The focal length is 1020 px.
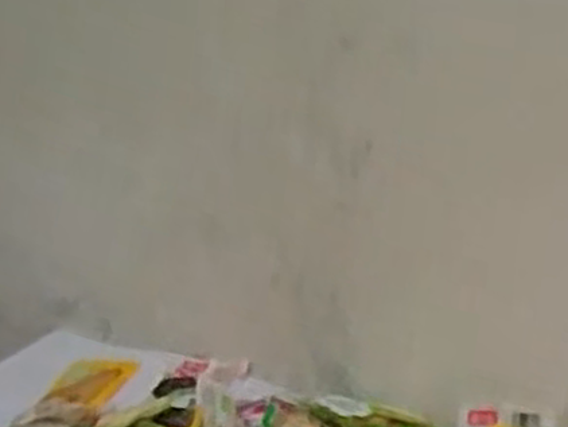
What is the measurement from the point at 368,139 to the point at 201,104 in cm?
16.5

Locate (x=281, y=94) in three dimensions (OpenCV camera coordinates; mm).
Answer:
(-1, -93, 816)

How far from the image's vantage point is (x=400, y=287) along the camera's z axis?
837 millimetres

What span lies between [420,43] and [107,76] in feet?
1.16

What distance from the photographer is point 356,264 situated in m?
0.85

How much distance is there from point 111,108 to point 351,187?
0.29m

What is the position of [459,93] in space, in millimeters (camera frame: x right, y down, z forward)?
(127, -86, 743)

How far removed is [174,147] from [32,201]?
0.27 meters

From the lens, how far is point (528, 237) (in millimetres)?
755

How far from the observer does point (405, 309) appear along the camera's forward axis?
0.84 m

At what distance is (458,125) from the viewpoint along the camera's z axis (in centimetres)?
75.4

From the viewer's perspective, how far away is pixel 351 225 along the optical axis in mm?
834

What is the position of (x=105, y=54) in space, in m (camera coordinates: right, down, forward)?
(-0.164, -0.146, 0.958)

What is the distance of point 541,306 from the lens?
770 millimetres

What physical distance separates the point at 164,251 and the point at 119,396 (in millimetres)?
155

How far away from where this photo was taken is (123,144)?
3.283 ft

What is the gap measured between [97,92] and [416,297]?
37.5 centimetres

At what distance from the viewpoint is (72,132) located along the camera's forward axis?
3.445 feet
